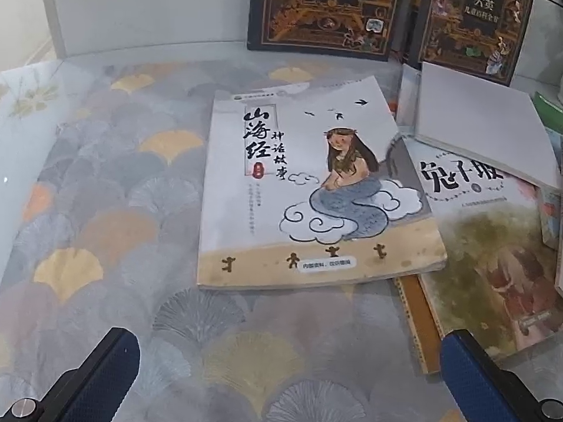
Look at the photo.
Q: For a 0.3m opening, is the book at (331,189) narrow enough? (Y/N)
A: Y.
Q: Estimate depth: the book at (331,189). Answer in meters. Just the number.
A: 0.271
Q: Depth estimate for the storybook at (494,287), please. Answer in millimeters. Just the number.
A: 228
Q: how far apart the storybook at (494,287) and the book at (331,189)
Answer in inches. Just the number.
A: 5.7
